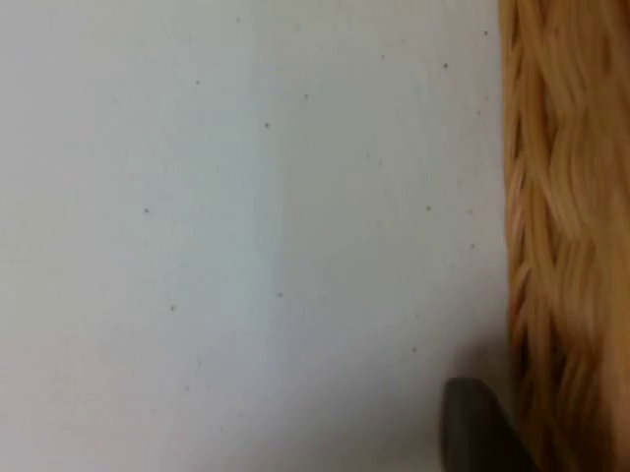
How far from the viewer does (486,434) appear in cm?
9.2

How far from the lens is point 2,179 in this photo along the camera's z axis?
0.352 feet

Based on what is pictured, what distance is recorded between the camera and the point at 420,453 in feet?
0.406

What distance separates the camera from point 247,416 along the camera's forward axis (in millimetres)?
115

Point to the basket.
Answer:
[565, 236]

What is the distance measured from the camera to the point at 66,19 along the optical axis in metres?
0.110

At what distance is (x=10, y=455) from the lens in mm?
106

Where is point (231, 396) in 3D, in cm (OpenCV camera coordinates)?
(-1.6, 2.8, 11.5)

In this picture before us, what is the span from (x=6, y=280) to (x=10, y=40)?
43 mm

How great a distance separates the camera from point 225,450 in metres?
0.114

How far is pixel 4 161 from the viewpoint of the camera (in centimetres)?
10.7

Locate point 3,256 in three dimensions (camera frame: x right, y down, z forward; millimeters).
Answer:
(-55, 2, 107)
